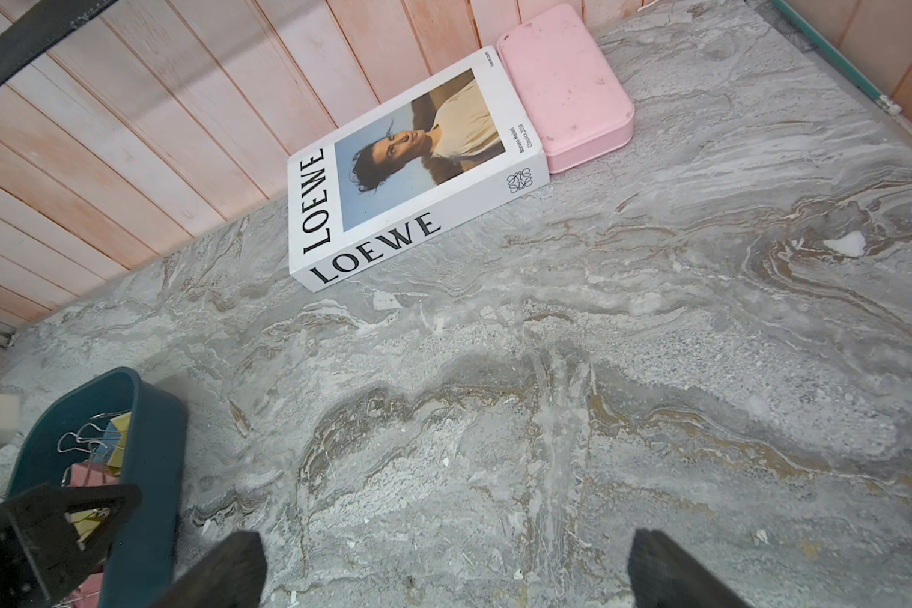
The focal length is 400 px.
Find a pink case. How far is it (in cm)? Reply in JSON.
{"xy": [575, 100], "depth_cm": 38.1}
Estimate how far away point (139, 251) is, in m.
0.640
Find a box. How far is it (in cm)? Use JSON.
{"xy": [443, 152], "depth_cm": 40.4}
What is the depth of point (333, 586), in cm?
30.6
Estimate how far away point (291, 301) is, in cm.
45.8
